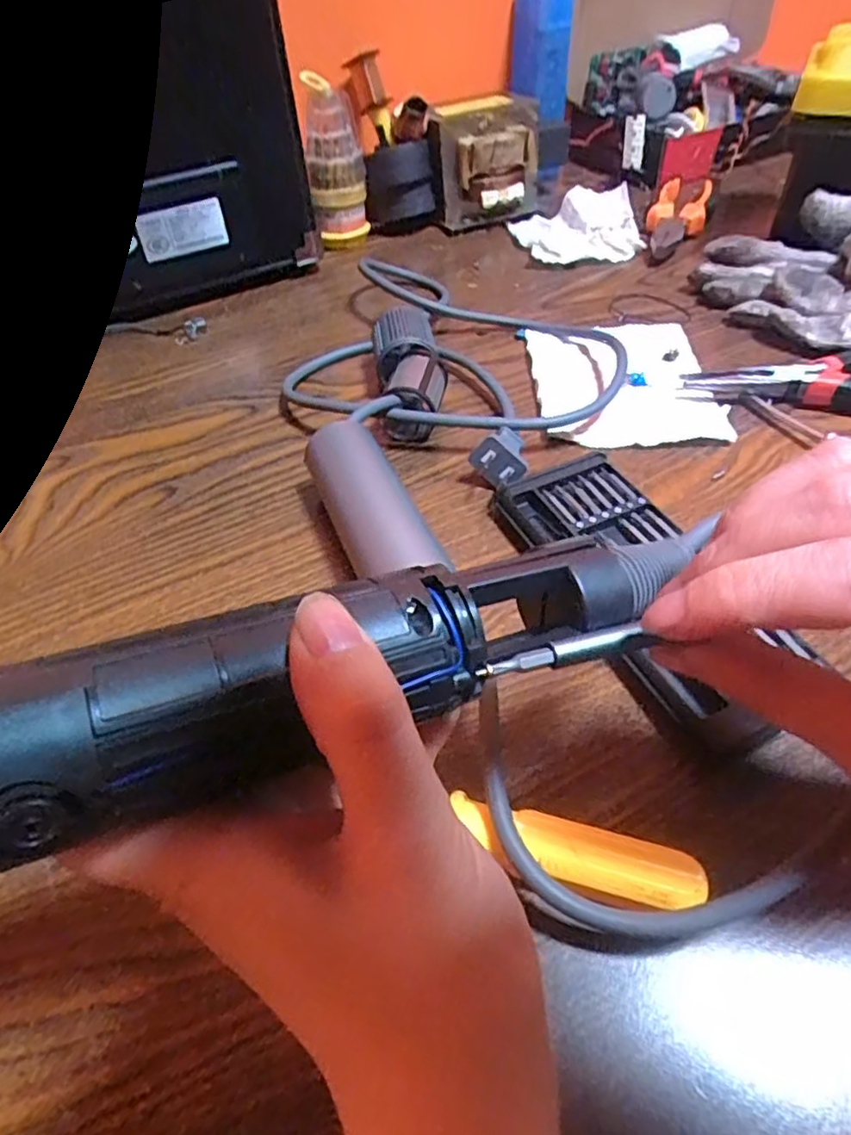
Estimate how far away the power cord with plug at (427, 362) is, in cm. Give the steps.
Endpoints: (359, 271), (628, 371)
Physical size: about 17.9 cm
Apparent size = sqrt((628 - 359)^2 + (371 - 271)^2) = 287 px
Focal length: about 640 px
Distance = focal length * physical size / apparent size = 640 * 17.9 / 287 = 39.9 cm
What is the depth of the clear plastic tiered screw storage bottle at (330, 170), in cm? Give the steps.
Endpoints: (314, 71), (339, 246)
Physical size: about 13.7 cm
Apparent size = sqrt((339 - 314)^2 + (246 - 71)^2) = 177 px
Distance = focal length * physical size / apparent size = 640 * 13.7 / 177 = 49.5 cm
